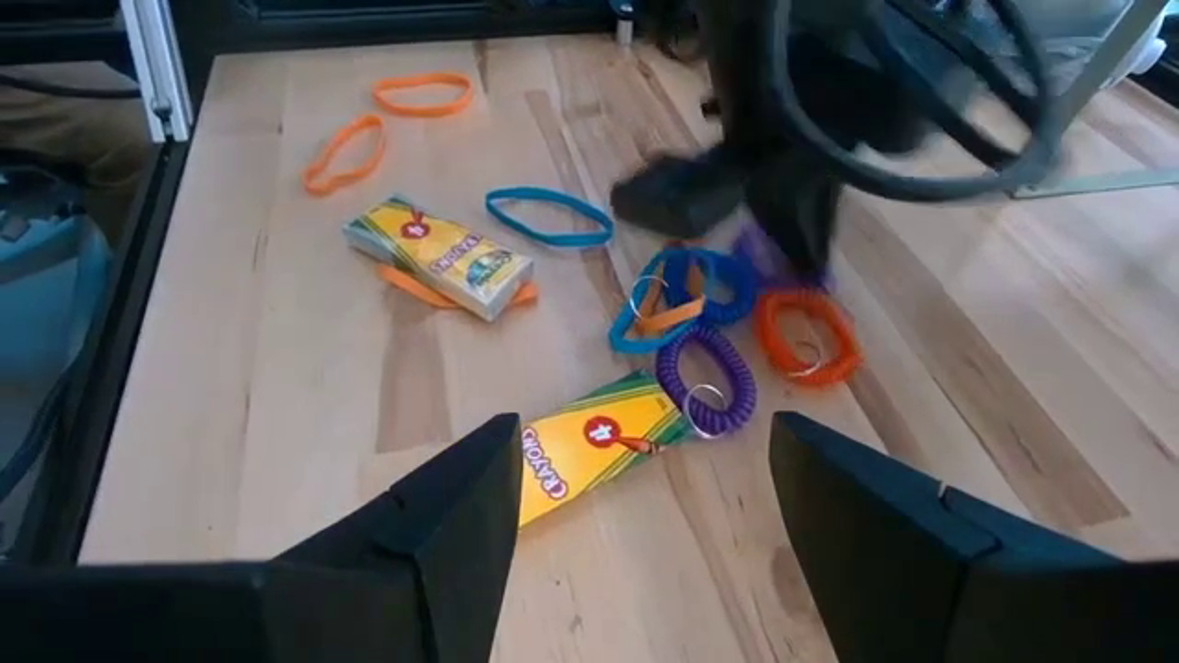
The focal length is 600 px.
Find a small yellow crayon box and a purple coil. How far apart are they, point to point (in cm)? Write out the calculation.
Small yellow crayon box: pixel (616, 426), depth ≈ 24.6 cm
Purple coil: pixel (719, 422), depth ≈ 25.4 cm
Offset across the image ≈ 4.4 cm
Depth offset = 25.4 - 24.6 = 0.8 cm
Straight-line distance = √(offset across the image² + depth offset²) = √(4.4² + 0.8²) = 4.5 cm
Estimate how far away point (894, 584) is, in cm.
7.0
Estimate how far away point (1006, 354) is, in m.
0.301
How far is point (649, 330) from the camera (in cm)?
28.9
